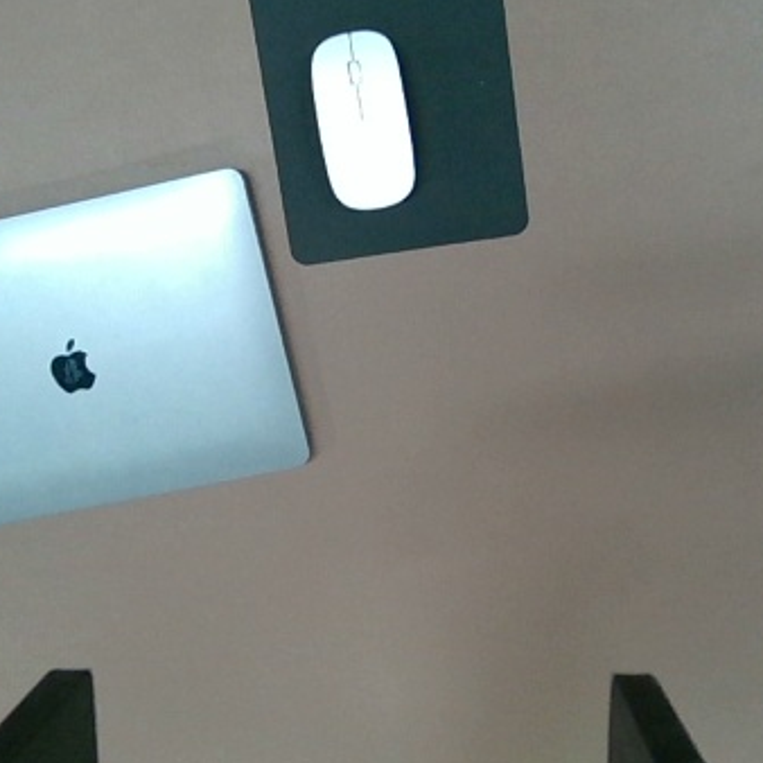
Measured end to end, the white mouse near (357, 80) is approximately 11.5 centimetres.
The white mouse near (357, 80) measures 5.9 centimetres across.
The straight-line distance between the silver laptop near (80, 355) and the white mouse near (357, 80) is 27.0 centimetres.
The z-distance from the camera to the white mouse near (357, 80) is 56.3 centimetres.
